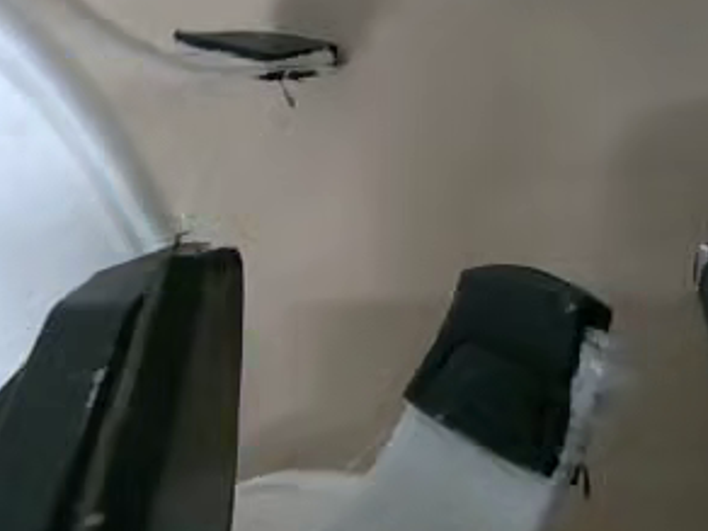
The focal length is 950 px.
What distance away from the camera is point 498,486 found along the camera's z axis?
8.9 cm

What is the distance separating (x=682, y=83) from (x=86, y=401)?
2.72 inches

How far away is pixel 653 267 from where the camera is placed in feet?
0.338

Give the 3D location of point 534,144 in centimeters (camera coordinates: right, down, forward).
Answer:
(2.2, -1.5, 11.5)

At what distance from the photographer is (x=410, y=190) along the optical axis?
0.441ft

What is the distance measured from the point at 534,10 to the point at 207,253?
2.10 inches

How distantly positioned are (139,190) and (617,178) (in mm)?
53

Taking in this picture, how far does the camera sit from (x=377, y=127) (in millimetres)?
140

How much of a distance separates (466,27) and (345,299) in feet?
0.153

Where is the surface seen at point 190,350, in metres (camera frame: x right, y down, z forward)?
(-0.013, 0.007, 0.077)

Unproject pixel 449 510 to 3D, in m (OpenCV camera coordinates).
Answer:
(0.009, 0.023, 0.091)

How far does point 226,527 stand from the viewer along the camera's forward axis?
86mm

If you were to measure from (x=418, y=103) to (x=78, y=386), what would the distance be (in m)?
0.077

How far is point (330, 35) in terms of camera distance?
148 mm

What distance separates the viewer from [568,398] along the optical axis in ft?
0.283

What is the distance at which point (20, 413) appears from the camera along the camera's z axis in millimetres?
67

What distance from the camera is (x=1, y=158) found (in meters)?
0.106

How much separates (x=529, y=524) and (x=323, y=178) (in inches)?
3.05
